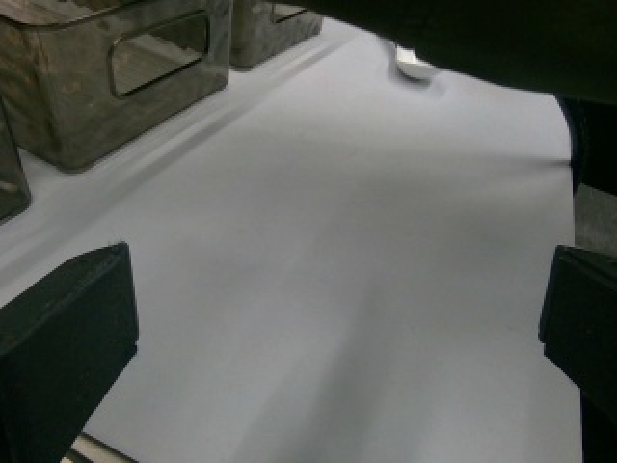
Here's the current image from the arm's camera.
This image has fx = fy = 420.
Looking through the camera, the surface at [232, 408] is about 15.2 cm away.
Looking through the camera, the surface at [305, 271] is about 20.6 cm away.
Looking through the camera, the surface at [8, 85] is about 19.8 cm away.
